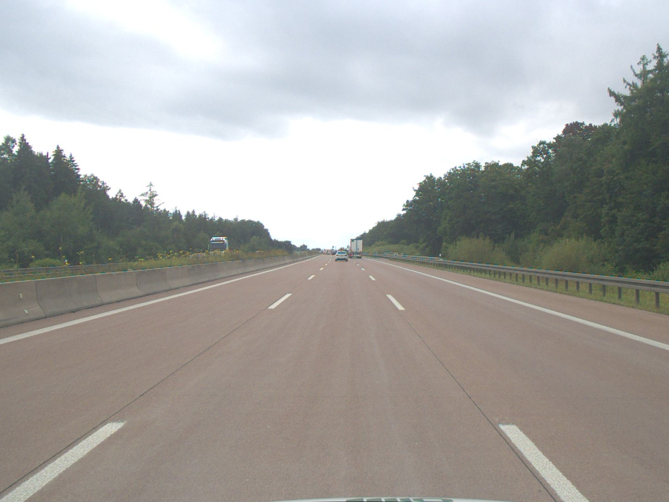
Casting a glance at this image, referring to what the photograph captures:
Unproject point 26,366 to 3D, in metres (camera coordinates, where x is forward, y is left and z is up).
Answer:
(8.99, 4.00, -1.43)

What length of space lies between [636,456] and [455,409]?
185cm

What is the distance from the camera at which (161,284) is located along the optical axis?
24.5 meters

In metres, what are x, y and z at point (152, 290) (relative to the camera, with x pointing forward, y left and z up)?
(23.14, 6.15, -1.28)

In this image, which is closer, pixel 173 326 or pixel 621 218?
pixel 173 326

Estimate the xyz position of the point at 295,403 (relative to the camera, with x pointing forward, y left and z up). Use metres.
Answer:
(6.86, 0.40, -1.47)

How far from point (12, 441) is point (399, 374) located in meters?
4.44

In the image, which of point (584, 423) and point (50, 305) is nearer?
point (584, 423)

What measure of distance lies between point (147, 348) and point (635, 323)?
1014 centimetres

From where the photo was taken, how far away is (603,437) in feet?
18.2

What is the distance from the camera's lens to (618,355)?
32.6 feet

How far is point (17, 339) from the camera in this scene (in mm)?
11523

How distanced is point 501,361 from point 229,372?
379 cm

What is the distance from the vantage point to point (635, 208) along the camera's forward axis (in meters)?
63.6

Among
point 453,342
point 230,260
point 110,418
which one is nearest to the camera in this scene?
point 110,418

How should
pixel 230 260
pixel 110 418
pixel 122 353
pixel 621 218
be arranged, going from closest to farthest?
pixel 110 418, pixel 122 353, pixel 230 260, pixel 621 218

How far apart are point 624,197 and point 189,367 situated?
68999 millimetres

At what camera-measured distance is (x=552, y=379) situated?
8084 mm

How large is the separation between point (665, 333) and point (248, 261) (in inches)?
1426

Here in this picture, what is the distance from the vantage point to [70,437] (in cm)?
564

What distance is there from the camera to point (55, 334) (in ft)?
40.3

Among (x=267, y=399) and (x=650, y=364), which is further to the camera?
(x=650, y=364)

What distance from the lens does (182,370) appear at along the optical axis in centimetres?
870
